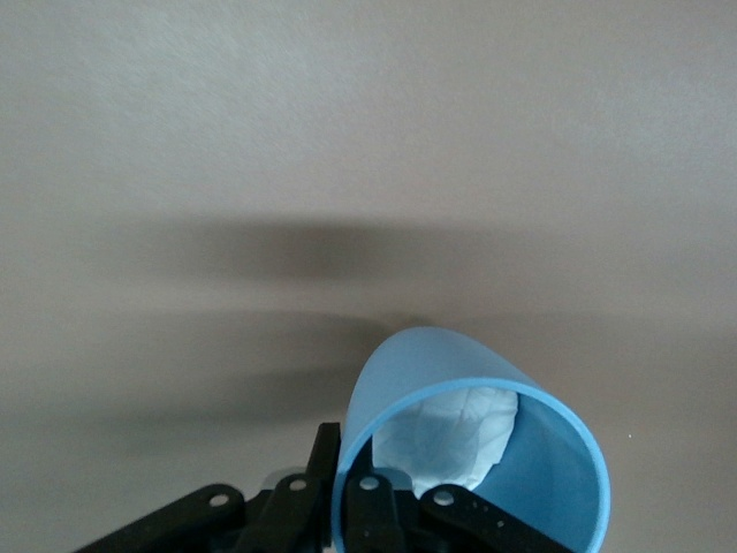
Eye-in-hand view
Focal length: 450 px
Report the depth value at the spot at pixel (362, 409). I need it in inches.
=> 5.8 inches
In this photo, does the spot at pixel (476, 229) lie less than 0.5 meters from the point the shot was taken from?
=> Yes
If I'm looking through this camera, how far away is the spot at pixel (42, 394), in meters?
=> 0.220 meters
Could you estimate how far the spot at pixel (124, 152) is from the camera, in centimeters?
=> 19.8 centimeters
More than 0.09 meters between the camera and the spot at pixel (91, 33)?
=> Yes
